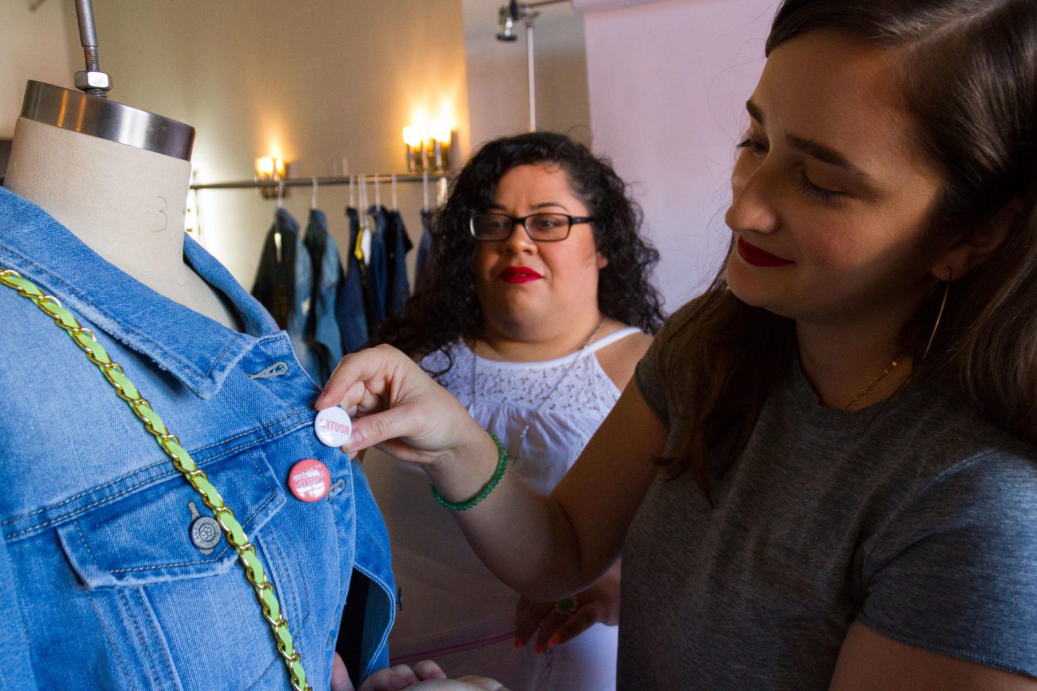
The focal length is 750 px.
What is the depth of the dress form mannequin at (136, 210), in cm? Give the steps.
Opposite edges: (7, 181), (237, 327)
Actual span ≈ 25.0 cm
Apparent span = √((237 - 7)² + (327 - 181)²) = 272 px
Depth = focal length × actual span / apparent span = 750 × 25.0 / 272 = 68.9 cm
